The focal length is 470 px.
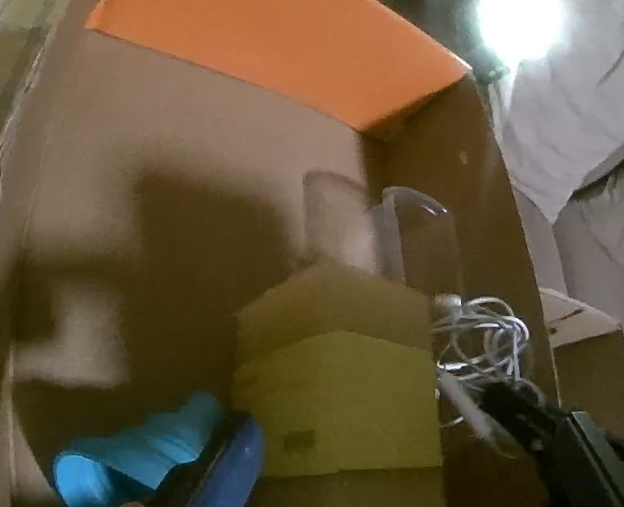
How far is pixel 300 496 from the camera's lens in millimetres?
148

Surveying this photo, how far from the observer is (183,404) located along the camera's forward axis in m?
0.194

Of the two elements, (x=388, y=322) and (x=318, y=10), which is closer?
(x=388, y=322)

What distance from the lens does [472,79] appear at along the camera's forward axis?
11.44 inches

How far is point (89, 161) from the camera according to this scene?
0.206 m

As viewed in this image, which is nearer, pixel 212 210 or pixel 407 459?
pixel 407 459

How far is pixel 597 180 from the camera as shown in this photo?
3.645ft

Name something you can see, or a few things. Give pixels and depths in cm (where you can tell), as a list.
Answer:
- clear plastic container [413,231]
- yellow-brown small box [340,391]: 15.4 cm
- tangled white cable [489,346]

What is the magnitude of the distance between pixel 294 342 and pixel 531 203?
3.165ft

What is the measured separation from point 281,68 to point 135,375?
0.197m

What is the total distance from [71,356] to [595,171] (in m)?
1.240

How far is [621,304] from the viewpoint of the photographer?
1.197 m

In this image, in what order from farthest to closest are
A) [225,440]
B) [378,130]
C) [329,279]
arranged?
1. [378,130]
2. [329,279]
3. [225,440]

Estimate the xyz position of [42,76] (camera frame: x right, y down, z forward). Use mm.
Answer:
(-84, -54, 120)

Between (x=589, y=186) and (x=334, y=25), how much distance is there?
114.1 centimetres

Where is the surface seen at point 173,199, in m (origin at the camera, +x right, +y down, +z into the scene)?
(-0.070, -0.027, 0.229)

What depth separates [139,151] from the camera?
8.89 inches

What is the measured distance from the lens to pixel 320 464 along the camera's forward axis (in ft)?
0.477
